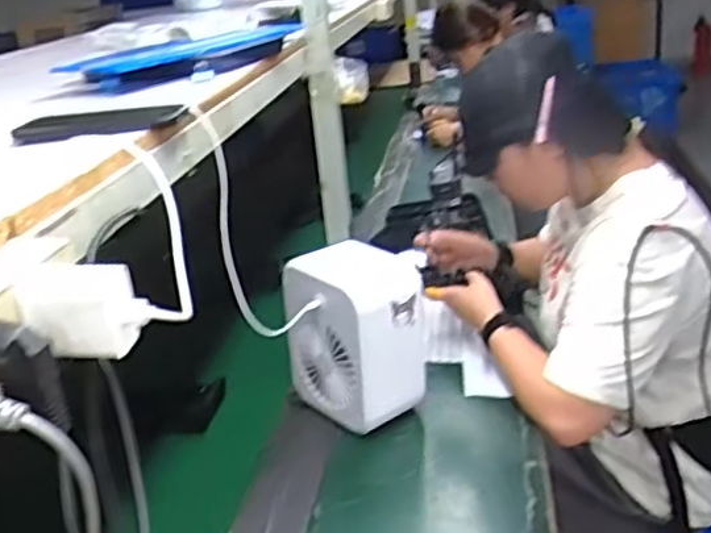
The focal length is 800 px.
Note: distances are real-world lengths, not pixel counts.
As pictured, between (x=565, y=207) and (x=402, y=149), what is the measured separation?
127.2 cm

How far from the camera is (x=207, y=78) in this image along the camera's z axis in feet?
3.205

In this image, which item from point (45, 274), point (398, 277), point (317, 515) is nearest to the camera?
point (45, 274)

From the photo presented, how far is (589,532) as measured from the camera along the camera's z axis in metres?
1.298

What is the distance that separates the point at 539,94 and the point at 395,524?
1.957 feet

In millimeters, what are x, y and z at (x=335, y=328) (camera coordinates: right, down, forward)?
(-26, 78, 1011)

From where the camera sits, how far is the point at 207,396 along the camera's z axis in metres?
1.111

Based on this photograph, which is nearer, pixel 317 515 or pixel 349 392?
pixel 317 515

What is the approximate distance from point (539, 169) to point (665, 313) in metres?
0.259

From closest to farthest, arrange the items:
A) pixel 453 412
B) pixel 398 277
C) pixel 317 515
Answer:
pixel 317 515, pixel 398 277, pixel 453 412

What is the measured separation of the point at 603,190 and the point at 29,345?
0.894 meters

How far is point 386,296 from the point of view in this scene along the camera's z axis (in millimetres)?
992

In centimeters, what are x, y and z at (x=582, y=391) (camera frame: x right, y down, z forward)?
(29.3, 16.1, 105.9)

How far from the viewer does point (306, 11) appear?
1360 mm

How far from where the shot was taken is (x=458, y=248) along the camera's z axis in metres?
1.359

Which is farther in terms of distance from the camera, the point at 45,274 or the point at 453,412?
the point at 453,412

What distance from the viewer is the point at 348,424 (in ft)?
3.471

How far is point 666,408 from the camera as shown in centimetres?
117.2

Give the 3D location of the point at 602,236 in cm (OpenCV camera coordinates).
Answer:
(32.5, -4.1, 106.9)

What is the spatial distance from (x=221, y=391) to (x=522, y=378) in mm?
410

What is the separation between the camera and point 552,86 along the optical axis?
109.3 cm

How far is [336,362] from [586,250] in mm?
370

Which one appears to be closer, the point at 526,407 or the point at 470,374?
the point at 526,407
